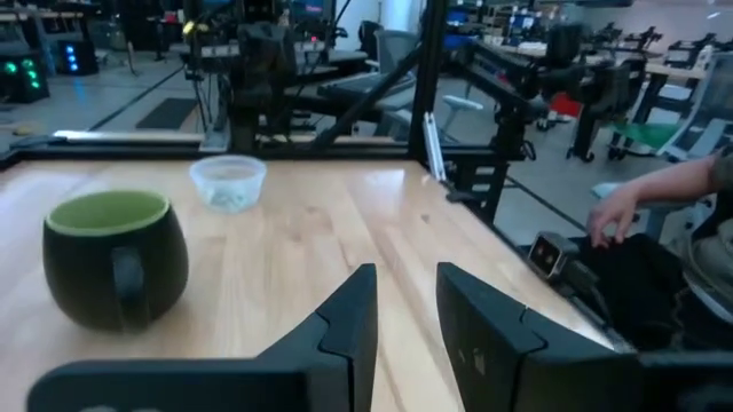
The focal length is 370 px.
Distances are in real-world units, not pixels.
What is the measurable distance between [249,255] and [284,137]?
39.1 cm

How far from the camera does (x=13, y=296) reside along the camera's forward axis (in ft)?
1.151

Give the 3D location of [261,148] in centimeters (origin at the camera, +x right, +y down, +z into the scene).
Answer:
(-21.8, -12.5, 75.0)

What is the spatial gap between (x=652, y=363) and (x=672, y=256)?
40.04 inches

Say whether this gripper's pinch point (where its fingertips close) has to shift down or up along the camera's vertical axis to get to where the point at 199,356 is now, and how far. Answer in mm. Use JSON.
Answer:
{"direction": "down", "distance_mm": 106}

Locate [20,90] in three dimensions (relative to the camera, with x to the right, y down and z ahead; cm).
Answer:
(-312.9, -106.6, 328.9)

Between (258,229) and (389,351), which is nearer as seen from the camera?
(389,351)

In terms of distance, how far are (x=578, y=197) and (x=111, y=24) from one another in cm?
525.4

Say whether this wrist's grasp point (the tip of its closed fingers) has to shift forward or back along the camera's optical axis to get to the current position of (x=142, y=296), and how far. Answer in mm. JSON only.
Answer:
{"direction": "forward", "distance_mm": 164}

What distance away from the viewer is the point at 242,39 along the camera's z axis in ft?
1.630

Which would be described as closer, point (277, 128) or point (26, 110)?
point (277, 128)

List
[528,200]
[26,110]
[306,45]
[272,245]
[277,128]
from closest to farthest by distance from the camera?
[272,245]
[306,45]
[277,128]
[528,200]
[26,110]

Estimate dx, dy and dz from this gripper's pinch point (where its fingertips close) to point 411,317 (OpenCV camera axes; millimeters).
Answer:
(33, 92, 272)

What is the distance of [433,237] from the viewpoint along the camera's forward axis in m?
0.537

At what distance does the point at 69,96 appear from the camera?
3540mm

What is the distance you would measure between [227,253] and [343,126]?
0.431m

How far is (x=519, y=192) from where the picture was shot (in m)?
2.835

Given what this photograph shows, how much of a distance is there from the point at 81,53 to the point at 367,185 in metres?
5.051

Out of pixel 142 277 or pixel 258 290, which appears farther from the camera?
pixel 258 290

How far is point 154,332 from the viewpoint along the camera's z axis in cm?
33.1

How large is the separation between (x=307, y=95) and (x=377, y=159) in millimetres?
331

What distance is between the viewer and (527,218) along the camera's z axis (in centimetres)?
245.1

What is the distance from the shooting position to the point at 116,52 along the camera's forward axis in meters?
4.411

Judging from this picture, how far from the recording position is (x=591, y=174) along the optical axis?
3353 millimetres

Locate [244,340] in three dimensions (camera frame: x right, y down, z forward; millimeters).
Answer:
(-113, 118, 333)

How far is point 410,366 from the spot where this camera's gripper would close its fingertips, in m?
0.247

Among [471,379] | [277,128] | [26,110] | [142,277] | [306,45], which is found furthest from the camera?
[26,110]
